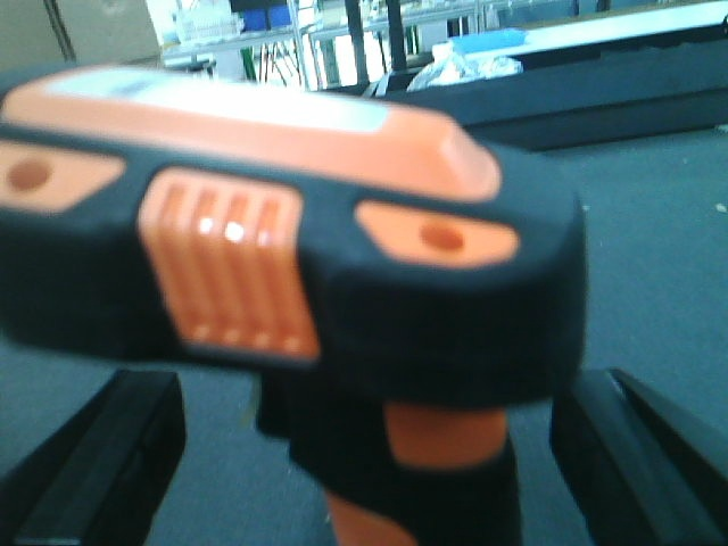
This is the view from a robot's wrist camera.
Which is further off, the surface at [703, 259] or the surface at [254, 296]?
surface at [703, 259]
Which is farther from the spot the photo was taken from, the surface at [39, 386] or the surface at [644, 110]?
surface at [644, 110]
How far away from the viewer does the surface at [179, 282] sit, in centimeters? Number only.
8.0
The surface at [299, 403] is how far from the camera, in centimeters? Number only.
11.3
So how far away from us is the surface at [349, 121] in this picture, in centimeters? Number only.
9.6
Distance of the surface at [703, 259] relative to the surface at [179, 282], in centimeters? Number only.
38.1
